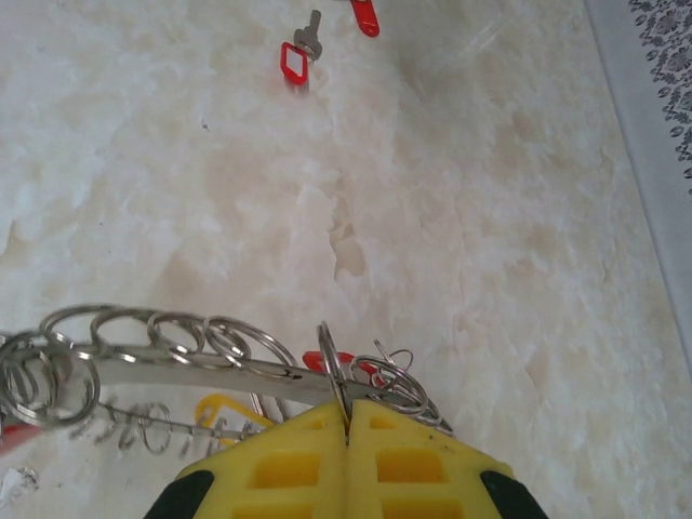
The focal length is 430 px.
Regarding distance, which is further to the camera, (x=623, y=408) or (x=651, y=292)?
(x=651, y=292)

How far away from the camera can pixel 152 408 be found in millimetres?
219

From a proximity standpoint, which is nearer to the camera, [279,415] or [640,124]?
[279,415]

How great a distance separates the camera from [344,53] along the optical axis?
0.36 metres

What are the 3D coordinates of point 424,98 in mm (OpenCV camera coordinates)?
(72, -152, 390)

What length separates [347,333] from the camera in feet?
0.94

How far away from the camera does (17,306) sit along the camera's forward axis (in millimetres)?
204

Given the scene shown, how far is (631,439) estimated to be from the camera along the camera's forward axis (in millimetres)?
391

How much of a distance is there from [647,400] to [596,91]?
15.47 inches

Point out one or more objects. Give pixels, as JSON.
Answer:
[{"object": "keyring", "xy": [163, 348]}]

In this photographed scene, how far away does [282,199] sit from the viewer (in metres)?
0.29

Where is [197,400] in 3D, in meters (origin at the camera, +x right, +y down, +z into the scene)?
(-0.081, 0.074, 0.230)

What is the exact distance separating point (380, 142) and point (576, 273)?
0.795ft

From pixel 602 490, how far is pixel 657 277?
27.2cm

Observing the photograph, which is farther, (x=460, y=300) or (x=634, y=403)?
(x=634, y=403)

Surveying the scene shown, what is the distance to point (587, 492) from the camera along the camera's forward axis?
1.135 feet

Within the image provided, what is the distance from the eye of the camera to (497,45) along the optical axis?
47.7 centimetres

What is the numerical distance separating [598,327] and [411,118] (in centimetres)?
27.3
